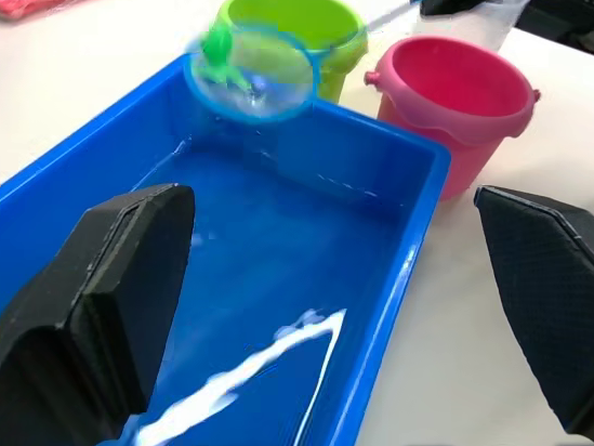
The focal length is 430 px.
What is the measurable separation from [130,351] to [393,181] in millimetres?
238

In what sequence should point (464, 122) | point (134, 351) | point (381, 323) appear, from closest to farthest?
point (134, 351)
point (381, 323)
point (464, 122)

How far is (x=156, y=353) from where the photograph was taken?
73mm

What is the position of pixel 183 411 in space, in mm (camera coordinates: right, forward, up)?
(-55, 209, -92)

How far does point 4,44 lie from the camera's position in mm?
423

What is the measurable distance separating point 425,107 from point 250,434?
8.49 inches

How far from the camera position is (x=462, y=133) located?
10.65 inches

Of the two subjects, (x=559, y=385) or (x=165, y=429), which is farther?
(x=165, y=429)

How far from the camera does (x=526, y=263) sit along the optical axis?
78 mm

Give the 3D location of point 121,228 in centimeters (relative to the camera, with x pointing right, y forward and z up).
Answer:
(-2.8, 6.8, -0.1)

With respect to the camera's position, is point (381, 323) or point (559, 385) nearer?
point (559, 385)

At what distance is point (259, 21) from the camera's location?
34.7 centimetres

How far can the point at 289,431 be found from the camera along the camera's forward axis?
209 mm

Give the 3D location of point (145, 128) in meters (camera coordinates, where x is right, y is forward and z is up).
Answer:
(-0.095, 0.269, 0.060)

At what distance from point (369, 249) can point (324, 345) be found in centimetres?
7.9

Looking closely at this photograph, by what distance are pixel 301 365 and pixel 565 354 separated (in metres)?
0.18

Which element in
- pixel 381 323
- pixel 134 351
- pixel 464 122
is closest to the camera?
pixel 134 351

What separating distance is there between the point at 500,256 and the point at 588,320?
0.03 metres

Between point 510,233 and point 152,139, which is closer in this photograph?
point 510,233

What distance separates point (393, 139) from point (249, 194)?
109 mm

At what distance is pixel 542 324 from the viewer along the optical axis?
72 mm

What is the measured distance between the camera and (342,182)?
29.5 centimetres

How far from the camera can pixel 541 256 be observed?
0.239ft
